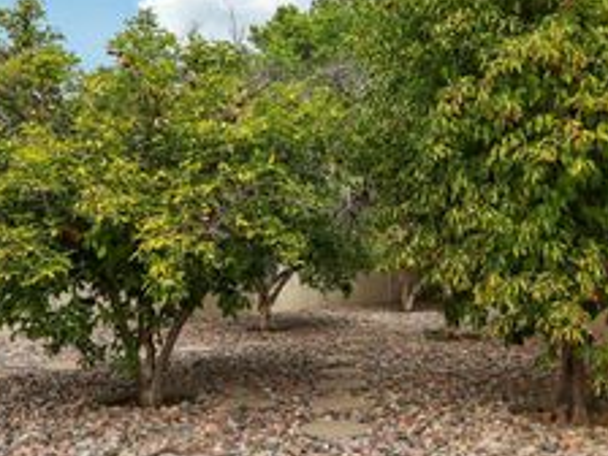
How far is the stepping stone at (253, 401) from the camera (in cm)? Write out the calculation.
Endpoints: (226, 398), (276, 402)
Real size ≈ 36.7 cm
Apparent size = √((276 − 226)² + (402 − 398)²) = 50 px
Focal length ≈ 660 px
Depth = focal length × real size / apparent size = 660 × 36.7 / 50 = 484.4 cm
